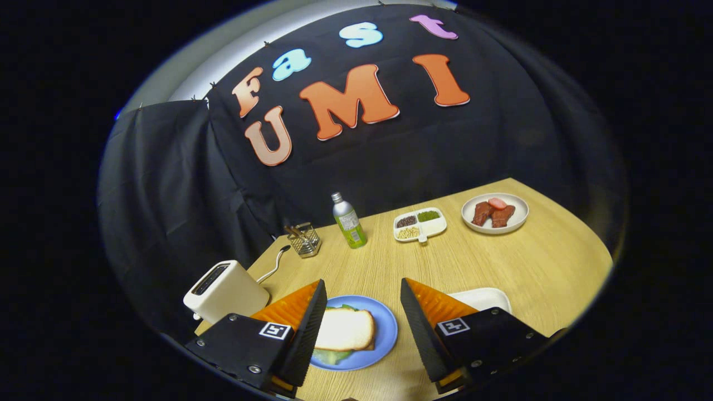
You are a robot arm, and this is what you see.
Need depth of the spot at pixel [229, 253] from the camera. I need it in inches. Don't use digits. Thirty-five inches
Which is at less depth: the spot at pixel [280, 101] or the spot at pixel [261, 195]? The spot at pixel [280, 101]
Verify: the spot at pixel [391, 308] has smaller depth from the camera than the spot at pixel [270, 273]. Yes
